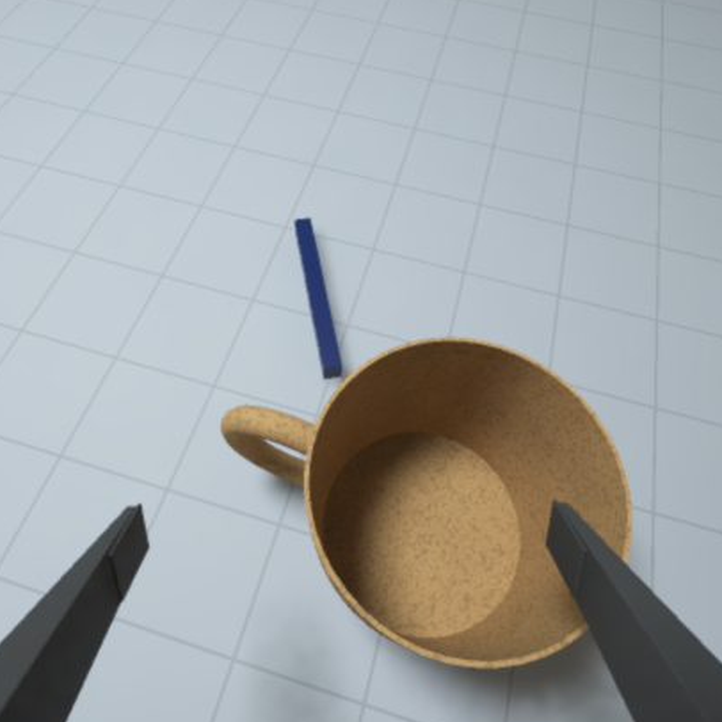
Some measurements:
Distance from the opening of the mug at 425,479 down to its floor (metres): 0.08
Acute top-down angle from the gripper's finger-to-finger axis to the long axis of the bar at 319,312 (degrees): 79
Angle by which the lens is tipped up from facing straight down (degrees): 27
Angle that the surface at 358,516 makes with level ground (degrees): 0
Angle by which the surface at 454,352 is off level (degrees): 90
